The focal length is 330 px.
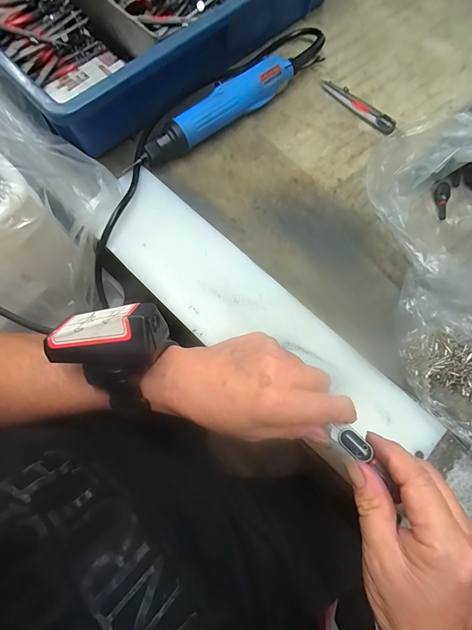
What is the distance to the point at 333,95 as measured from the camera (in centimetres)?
40.5

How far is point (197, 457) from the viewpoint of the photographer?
0.32 metres

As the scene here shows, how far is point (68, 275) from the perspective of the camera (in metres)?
0.35

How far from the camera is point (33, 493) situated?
171 mm

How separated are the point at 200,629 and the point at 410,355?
0.857 feet

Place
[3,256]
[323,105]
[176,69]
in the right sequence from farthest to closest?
[323,105], [176,69], [3,256]

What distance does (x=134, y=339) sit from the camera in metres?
0.19

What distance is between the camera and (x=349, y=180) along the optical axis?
37.3 cm

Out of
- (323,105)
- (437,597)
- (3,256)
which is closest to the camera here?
(437,597)

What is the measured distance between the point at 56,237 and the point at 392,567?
0.35m

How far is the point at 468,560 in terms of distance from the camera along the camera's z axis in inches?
6.23

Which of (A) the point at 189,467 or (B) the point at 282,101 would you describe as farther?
(B) the point at 282,101

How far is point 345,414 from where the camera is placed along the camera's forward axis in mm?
211

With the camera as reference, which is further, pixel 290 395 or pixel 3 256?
pixel 3 256

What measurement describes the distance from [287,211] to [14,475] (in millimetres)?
325

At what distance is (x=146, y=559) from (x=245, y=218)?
304mm

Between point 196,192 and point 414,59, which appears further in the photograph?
point 414,59

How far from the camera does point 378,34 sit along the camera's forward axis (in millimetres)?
437

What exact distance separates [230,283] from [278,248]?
0.223ft

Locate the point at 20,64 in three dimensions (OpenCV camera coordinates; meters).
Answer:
(-0.254, -0.295, 0.386)

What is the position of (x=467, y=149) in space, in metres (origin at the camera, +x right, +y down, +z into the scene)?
(0.228, -0.163, 0.322)

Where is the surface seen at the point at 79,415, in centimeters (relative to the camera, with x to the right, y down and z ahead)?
(-11.0, 7.1, 22.9)

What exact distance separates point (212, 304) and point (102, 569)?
8.30 inches
